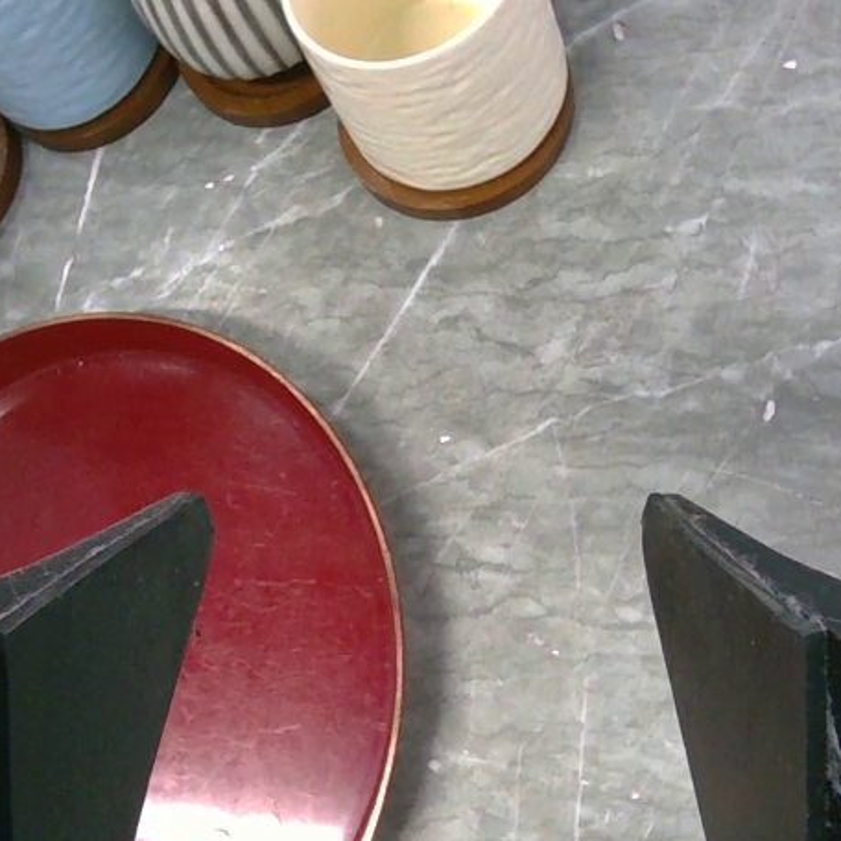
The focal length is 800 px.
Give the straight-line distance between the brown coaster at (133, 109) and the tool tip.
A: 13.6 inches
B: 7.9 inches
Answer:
A
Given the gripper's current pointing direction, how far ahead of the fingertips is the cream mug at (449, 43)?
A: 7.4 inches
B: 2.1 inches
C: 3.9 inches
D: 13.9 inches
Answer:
A
